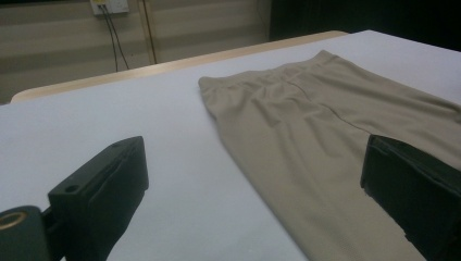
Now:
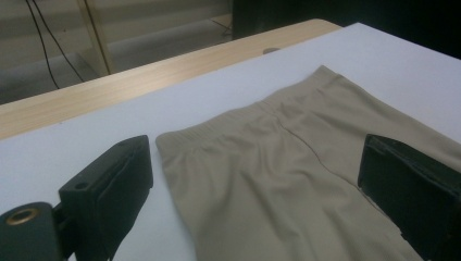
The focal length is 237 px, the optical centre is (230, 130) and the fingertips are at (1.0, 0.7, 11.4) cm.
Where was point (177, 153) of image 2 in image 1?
[211, 87]
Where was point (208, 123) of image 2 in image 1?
[232, 76]
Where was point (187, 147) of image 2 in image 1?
[217, 85]
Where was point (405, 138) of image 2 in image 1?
[381, 91]
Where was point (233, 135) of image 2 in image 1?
[248, 81]
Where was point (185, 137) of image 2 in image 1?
[217, 80]
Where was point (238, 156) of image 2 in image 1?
[251, 92]
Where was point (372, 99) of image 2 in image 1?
[359, 69]
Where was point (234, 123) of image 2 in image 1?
[250, 77]
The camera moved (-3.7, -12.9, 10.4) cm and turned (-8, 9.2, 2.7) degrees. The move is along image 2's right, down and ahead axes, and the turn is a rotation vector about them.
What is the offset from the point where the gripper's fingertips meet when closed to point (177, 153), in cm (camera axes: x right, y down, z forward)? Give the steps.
In image 1: (211, 87)
Lens distortion: small
Corrected for the turn = (211, 87) rotated by (8, -9.2, -2.7) degrees = (167, 52)
Disparity in y = 52 - 153 = -101 px
Pixels from centre = 52 - 130 = -78 px
Depth = (focal length * move down - pixels from centre * move ahead) / disparity = (237 * (-12.9) - (-78) * 10.4) / (-101) = (-3057.3 - (-811.2)) / (-101) = -2246.1 / (-101) = 22.2 cm
Right of the camera = (x - centre x) * depth / focal length = (177 - 230) * 22.2 / 237 = -5.0 cm
Down from the camera = (y - centre y) * depth / focal length = (153 - 130) * 22.2 / 237 = 2.2 cm
Offset = (right, down, depth) - fingertips = (-5.0, 2.2, 22.2) - (1.0, 0.7, 11.4) = (-6.0, 1.5, 10.8) cm
Between the fingers? no
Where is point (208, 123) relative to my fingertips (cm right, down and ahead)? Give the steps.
In image 1: (232, 76)
Lens distortion: small
Corrected for the turn = (232, 76) rotated by (8, -9.2, -2.7) degrees = (189, 40)
Disparity in y = 40 - 123 = -83 px
Pixels from centre = 40 - 130 = -90 px
Depth = (focal length * move down - pixels from centre * move ahead) / disparity = (237 * (-12.9) - (-90) * 10.4) / (-83) = (-3057.3 - (-936)) / (-83) = -2121.3 / (-83) = 25.6 cm
Right of the camera = (x - centre x) * depth / focal length = (208 - 230) * 25.6 / 237 = -2.4 cm
Down from the camera = (y - centre y) * depth / focal length = (123 - 130) * 25.6 / 237 = -0.8 cm
Offset = (right, down, depth) - fingertips = (-2.4, -0.8, 25.6) - (1.0, 0.7, 11.4) = (-3.4, -1.5, 14.2) cm
Between the fingers? no
